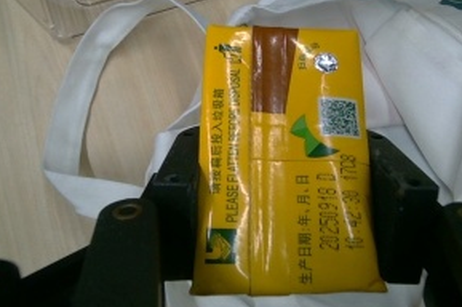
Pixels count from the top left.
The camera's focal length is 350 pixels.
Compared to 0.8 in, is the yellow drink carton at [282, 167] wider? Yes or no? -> yes
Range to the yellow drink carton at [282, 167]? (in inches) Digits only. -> 3.1
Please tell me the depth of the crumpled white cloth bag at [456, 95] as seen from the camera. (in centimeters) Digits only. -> 24.5
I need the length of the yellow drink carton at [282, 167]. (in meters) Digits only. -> 0.061
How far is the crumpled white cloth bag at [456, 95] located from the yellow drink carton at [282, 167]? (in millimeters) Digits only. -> 220
